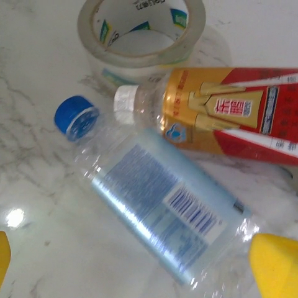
Calculate the gripper-frame translation, excluding approach, that aligns the gripper with the red-labelled bottle at (239, 118).
a) 0.064 metres left and 0.030 metres down
b) 0.064 metres right and 0.030 metres up
c) 0.064 metres left and 0.030 metres up
d) 0.064 metres right and 0.030 metres down
b
How far to go forward till I'm level with the red-labelled bottle at (239, 118)?
a) 0.067 metres
b) 0.131 metres
a
